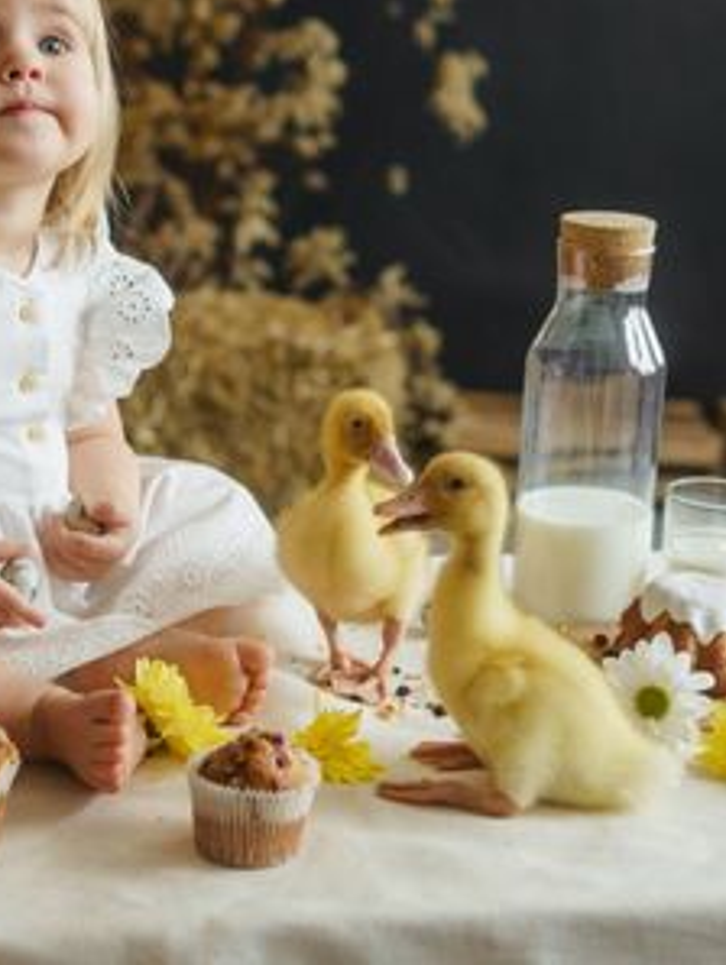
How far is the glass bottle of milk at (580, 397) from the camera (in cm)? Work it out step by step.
Edge pixels: (609, 209), (573, 637)
Actual size: about 33.2 cm
Apparent size = sqrt((609 - 573)^2 + (637 - 209)^2) = 430 px
Focal length: about 1870 px
Depth = focal length * actual size / apparent size = 1870 * 33.2 / 430 = 144.4 cm
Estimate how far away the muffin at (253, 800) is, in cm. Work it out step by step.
Edge pixels: (253, 729), (253, 870)
Actual size: about 8.2 cm
Apparent size = 870 - 729 = 141 px
Depth = focal length * actual size / apparent size = 1870 * 8.2 / 141 = 108.8 cm
